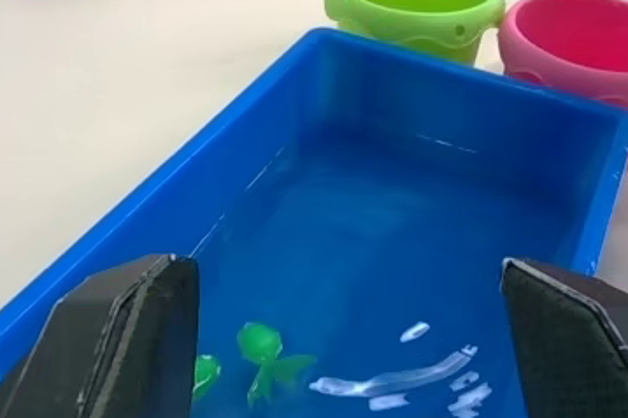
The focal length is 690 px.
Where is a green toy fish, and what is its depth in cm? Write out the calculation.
Pixel: (258, 341)
Endpoints: (237, 339), (287, 385)
Span in the image = √((287 − 237)² + (385 − 339)²) = 68 px
Physical span ≈ 2.9 cm
Depth = focal length × physical span / span in the image = 690 × 2.9 / 68 = 29.4 cm
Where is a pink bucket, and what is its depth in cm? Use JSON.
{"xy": [606, 48], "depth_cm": 41.2}
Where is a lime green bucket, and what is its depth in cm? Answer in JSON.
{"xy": [414, 16], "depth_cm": 40.1}
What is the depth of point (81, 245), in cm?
25.4
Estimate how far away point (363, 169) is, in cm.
40.3
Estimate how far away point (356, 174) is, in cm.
39.8
